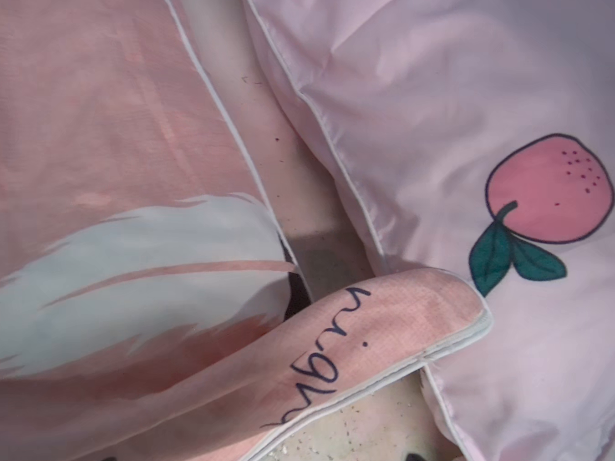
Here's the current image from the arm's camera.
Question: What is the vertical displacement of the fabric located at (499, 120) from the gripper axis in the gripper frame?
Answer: up by 8.3 centimeters

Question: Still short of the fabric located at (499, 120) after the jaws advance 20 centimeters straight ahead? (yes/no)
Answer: no

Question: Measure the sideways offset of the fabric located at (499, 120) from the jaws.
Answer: right by 12.2 centimeters

